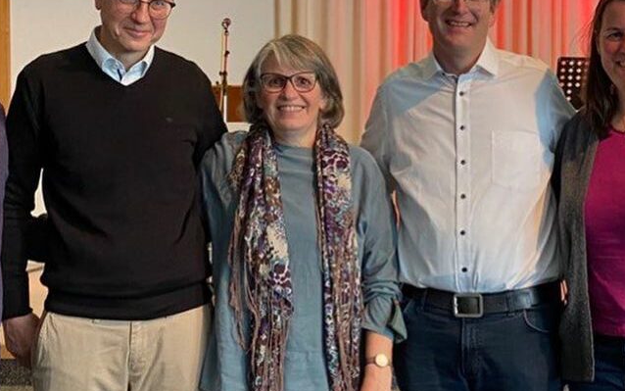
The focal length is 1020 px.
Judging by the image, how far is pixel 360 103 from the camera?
5229 mm

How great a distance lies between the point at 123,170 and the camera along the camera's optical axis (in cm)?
202

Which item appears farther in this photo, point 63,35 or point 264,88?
point 63,35

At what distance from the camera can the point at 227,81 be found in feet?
17.1

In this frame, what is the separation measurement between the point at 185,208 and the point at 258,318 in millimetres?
272

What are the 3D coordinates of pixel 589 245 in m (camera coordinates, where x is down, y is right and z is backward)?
(0.10, 0.56, -2.05)

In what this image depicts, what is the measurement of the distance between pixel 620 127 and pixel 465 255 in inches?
16.4

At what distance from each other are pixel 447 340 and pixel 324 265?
353mm

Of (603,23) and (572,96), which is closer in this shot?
(603,23)

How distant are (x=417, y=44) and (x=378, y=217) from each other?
324cm

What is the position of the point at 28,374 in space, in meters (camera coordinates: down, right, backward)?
(0.66, -1.05, -3.84)

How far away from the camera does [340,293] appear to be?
200 cm

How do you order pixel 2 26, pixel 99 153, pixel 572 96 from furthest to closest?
1. pixel 2 26
2. pixel 572 96
3. pixel 99 153

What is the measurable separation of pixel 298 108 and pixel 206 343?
519 mm

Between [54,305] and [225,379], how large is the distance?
0.37 metres

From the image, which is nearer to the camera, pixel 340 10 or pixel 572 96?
pixel 572 96

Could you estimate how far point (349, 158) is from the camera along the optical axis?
205 centimetres

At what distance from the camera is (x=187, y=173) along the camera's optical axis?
2.09 m

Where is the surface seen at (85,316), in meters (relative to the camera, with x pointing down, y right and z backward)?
(0.24, -0.44, -2.03)

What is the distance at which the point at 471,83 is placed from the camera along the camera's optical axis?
225 cm

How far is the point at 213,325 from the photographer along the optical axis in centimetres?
211

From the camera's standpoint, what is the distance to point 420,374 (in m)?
2.19

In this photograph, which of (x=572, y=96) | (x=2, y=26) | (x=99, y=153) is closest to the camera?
(x=99, y=153)
